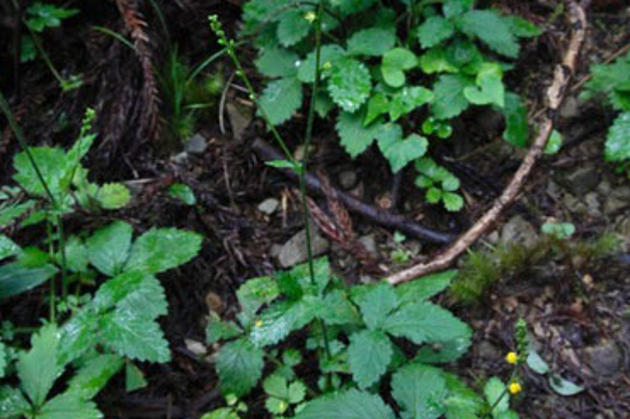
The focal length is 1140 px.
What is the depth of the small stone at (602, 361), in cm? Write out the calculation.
Endpoints: (586, 359), (622, 359)
Actual size ≈ 2.5 cm
Size in the image = 622 − 586 = 36 px
Depth = focal length × actual size ÷ size in the image = 1140 × 2.5 ÷ 36 = 79.2 cm
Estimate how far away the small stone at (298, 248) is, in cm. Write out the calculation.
Endpoints: (276, 260), (325, 238)
Actual size ≈ 4.0 cm
Size in the image = √((325 − 276)² + (260 − 238)²) = 54 px
Depth = focal length × actual size ÷ size in the image = 1140 × 4.0 ÷ 54 = 84.4 cm
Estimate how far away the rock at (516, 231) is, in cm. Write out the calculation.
Endpoints: (499, 234), (538, 234)
Actual size ≈ 2.9 cm
Size in the image = 538 − 499 = 39 px
Depth = focal length × actual size ÷ size in the image = 1140 × 2.9 ÷ 39 = 84.8 cm
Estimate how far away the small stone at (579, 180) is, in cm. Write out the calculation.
Endpoints: (568, 192), (600, 169)
Actual size ≈ 3.0 cm
Size in the image = √((600 − 568)² + (192 − 169)²) = 39 px
Depth = focal length × actual size ÷ size in the image = 1140 × 3.0 ÷ 39 = 87.7 cm
